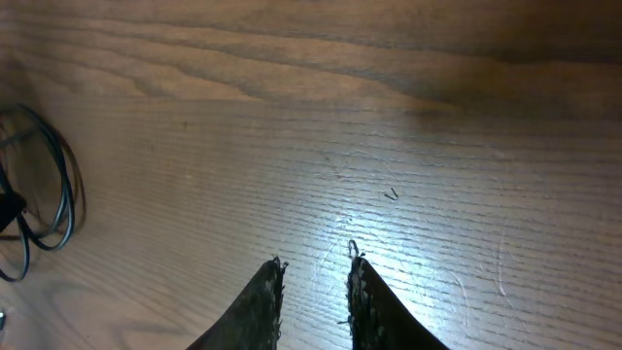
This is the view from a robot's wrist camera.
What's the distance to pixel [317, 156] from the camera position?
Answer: 17.1 centimeters
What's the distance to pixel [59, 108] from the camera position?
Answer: 26.4 centimeters
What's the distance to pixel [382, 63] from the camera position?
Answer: 14.8 centimeters
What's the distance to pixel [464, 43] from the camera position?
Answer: 13.2 centimeters
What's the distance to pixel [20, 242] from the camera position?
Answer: 33.9 centimeters
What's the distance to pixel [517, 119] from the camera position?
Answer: 12.9 centimeters
